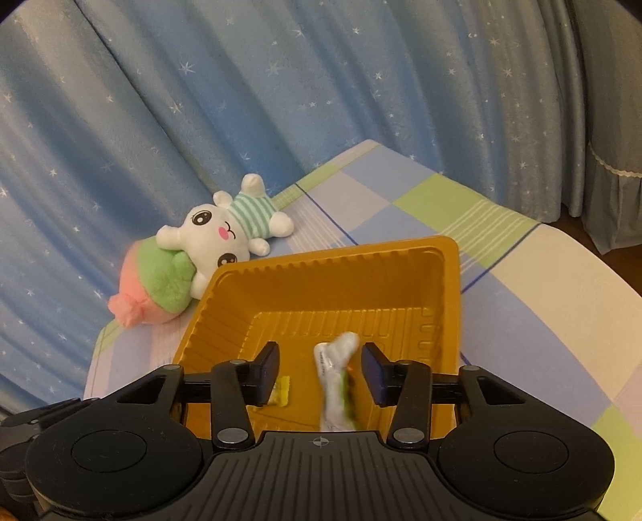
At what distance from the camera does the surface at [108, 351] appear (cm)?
53.4 centimeters.
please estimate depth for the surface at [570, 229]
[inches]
38.7 inches.
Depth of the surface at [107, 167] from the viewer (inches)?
20.9 inches.
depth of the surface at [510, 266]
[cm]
25.2 centimeters.
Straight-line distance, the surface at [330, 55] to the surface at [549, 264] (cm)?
58.2 centimeters.
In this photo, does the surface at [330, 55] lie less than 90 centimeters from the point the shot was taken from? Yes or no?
Yes.
